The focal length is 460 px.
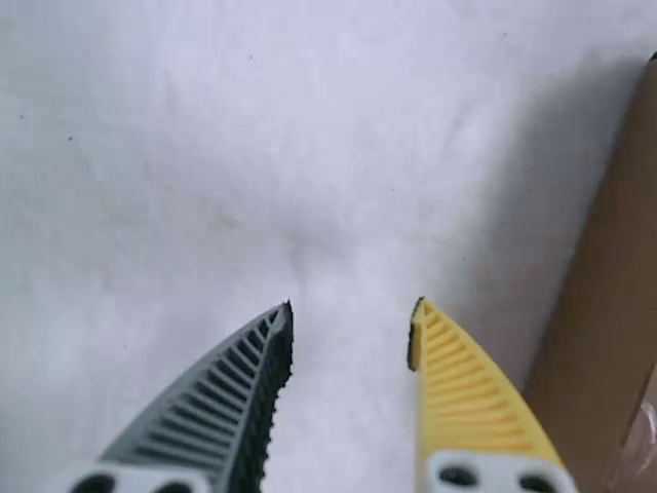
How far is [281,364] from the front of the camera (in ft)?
0.381

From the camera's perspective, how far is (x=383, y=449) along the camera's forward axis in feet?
0.511

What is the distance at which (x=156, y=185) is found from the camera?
5.90 inches

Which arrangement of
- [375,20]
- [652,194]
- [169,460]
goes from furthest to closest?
[375,20] → [652,194] → [169,460]

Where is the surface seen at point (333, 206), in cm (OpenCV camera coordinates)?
(0.2, -1.4, 15.1)

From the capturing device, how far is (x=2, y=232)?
5.92 inches

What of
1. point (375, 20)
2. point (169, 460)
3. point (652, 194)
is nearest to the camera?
point (169, 460)

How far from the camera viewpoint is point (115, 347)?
0.153 meters

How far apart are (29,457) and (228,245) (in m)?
0.098

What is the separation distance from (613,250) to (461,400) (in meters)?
0.074

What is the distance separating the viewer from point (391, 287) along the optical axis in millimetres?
153

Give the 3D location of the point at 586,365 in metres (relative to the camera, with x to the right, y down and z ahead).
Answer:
(0.070, 0.032, 0.127)

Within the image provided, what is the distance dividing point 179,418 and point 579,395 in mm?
104

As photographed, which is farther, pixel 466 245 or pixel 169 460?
pixel 466 245

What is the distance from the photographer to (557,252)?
0.500 feet

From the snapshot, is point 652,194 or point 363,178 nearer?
point 652,194

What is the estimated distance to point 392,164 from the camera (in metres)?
0.150

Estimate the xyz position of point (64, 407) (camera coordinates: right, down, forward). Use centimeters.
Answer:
(-8.7, 5.2, 15.4)

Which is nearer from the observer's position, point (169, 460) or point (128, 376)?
point (169, 460)

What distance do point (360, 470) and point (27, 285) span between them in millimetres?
126

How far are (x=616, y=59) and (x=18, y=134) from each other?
19.3cm

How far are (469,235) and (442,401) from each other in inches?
2.93

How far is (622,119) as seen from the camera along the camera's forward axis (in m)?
0.149
